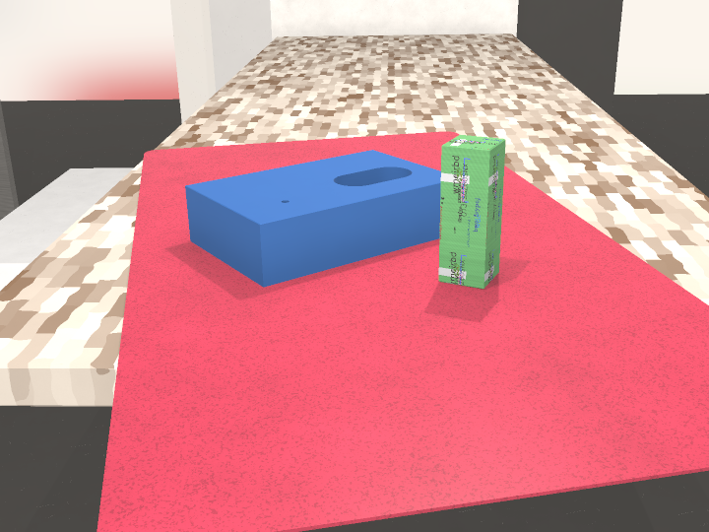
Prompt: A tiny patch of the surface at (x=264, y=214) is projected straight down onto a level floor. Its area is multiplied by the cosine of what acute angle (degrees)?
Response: 0

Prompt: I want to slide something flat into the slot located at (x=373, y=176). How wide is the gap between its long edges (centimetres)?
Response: 3.5

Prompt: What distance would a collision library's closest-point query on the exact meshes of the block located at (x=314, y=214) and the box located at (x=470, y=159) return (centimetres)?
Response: 5.1

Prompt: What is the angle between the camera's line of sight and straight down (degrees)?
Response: 68

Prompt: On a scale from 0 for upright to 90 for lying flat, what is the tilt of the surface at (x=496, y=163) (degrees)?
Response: 0

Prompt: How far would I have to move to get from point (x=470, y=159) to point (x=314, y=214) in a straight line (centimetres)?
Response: 11.6

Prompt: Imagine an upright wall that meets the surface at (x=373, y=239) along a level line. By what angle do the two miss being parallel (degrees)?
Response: 0

